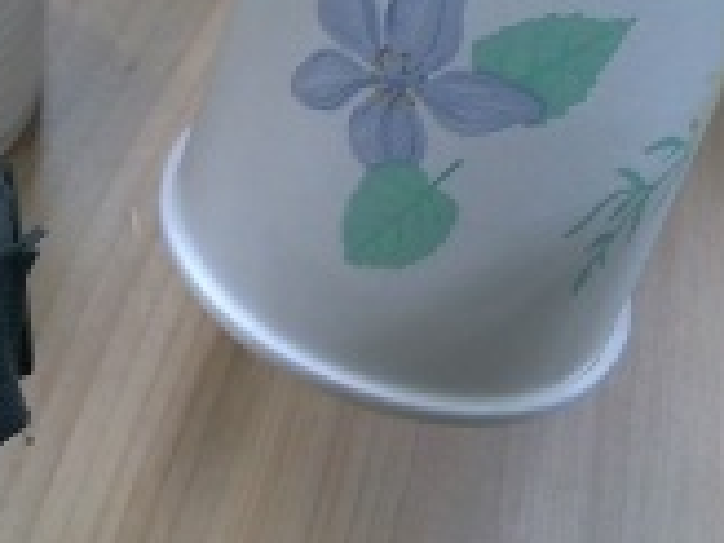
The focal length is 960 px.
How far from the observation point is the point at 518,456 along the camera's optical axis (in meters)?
0.206

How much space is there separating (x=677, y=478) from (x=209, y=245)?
13.8 centimetres

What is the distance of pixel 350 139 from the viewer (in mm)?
106

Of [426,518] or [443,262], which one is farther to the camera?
[426,518]

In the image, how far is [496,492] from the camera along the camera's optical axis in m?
0.201

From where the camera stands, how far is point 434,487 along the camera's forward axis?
197mm

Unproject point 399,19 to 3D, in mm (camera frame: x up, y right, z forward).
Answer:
(26, 4, 98)

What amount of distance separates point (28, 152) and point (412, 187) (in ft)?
0.403

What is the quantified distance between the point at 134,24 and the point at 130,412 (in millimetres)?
95

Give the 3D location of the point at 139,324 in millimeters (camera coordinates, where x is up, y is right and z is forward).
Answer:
(-11, -45, 192)

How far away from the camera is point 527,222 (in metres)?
0.107

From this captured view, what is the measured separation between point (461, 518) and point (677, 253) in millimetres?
94

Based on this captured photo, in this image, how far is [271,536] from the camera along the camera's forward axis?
0.183m

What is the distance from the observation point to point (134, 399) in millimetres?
185

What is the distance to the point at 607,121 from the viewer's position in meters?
0.101

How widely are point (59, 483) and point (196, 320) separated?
0.137 feet

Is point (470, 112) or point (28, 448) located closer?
point (470, 112)

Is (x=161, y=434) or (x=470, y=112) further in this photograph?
(x=161, y=434)

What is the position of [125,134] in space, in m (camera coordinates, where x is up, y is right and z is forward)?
(0.030, -0.053, 0.209)

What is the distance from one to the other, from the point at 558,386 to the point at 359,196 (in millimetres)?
37

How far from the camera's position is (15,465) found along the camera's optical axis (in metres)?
0.173
